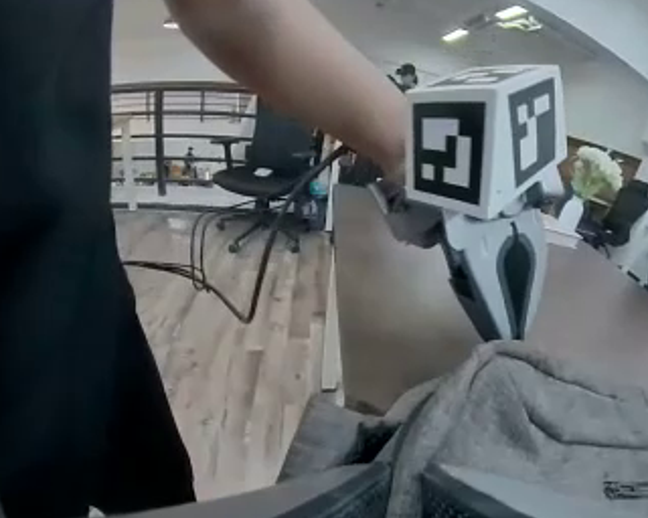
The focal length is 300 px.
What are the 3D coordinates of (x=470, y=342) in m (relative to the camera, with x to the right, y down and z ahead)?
(0.153, 0.087, 0.288)

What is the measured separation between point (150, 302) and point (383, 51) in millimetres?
4962

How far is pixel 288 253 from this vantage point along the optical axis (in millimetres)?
2020

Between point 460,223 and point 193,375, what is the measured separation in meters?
1.225

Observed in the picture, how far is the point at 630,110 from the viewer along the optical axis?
2460 millimetres

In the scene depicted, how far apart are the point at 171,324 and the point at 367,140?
1.412 metres

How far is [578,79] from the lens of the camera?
127.43 inches

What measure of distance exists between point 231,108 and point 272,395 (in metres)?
2.143

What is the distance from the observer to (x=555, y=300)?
388 millimetres

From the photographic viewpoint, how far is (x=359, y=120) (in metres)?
0.235

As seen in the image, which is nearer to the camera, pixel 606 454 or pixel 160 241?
pixel 606 454

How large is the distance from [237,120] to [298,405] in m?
2.137

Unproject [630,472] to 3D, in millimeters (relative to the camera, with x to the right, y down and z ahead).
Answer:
(186, 130, 98)

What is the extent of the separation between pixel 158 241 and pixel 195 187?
0.767 metres

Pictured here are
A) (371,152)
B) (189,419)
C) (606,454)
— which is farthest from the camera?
(189,419)

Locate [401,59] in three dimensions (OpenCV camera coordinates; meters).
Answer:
(1.087, -3.283, 4.580)

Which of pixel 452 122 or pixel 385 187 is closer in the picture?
pixel 452 122

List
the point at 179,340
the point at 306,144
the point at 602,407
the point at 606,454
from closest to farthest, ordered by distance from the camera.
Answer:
the point at 606,454 → the point at 602,407 → the point at 179,340 → the point at 306,144

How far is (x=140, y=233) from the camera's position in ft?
7.143

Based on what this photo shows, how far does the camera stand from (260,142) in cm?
211.5

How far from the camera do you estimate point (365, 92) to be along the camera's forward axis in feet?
0.747

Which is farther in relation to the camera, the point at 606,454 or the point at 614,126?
the point at 614,126

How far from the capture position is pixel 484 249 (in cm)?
18.8
